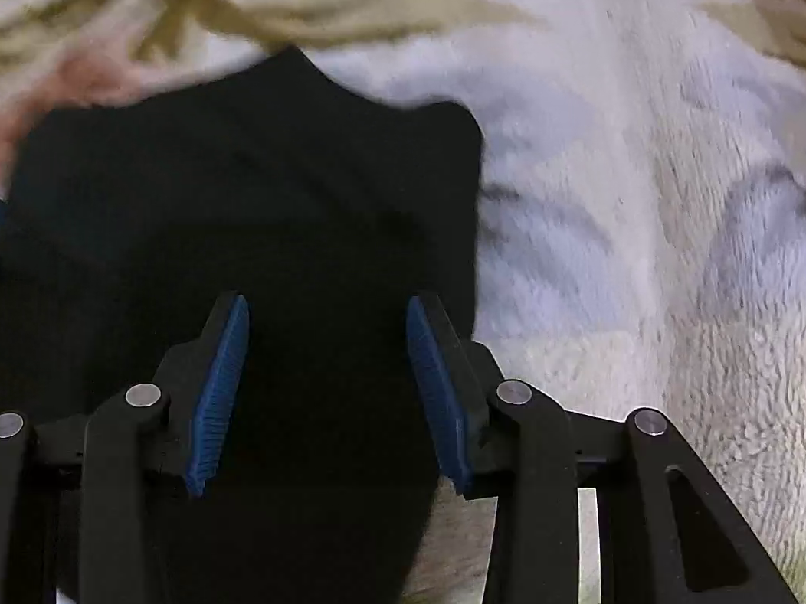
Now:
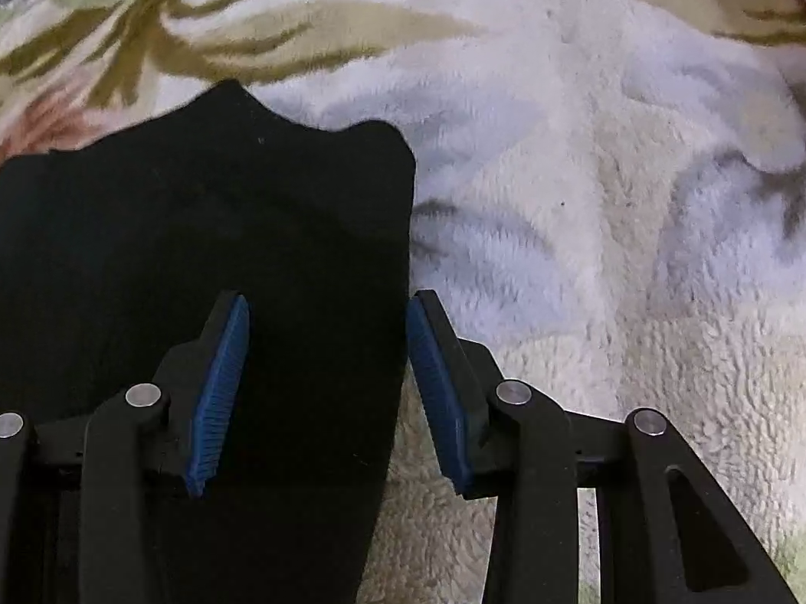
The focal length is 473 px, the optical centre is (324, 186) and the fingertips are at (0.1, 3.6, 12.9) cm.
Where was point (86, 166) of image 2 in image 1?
[128, 126]
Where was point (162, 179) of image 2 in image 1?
[210, 145]
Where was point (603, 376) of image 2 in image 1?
[653, 373]
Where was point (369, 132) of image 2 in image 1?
[436, 110]
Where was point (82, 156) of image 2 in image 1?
[124, 115]
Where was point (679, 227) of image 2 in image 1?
[731, 234]
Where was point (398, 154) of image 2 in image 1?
[466, 135]
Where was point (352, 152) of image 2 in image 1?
[415, 130]
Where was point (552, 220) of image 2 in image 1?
[611, 216]
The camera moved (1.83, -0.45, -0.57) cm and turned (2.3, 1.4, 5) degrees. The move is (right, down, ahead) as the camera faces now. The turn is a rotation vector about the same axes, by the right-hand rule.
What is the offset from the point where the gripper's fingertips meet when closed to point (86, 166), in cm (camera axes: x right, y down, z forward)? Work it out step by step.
Same point in image 1: (128, 126)
Lens distortion: too large to triangulate
Estimated depth ≈ 19.6 cm
Right of the camera ≈ -10.9 cm
Down from the camera ≈ -0.9 cm
Offset = (right, down, depth) − fingertips = (-10.9, -0.9, 19.6) − (0.1, 3.6, 12.9) = (-11.0, -4.5, 6.7) cm
Between the fingers? no
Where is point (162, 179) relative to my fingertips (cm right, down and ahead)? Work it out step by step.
Same point in image 1: (210, 145)
Lens distortion: too large to triangulate
Estimated depth ≈ 18.2 cm
Right of the camera ≈ -6.5 cm
Down from the camera ≈ -0.3 cm
Offset = (right, down, depth) − fingertips = (-6.5, -0.3, 18.2) − (0.1, 3.6, 12.9) = (-6.6, -3.9, 5.3) cm
Between the fingers? no
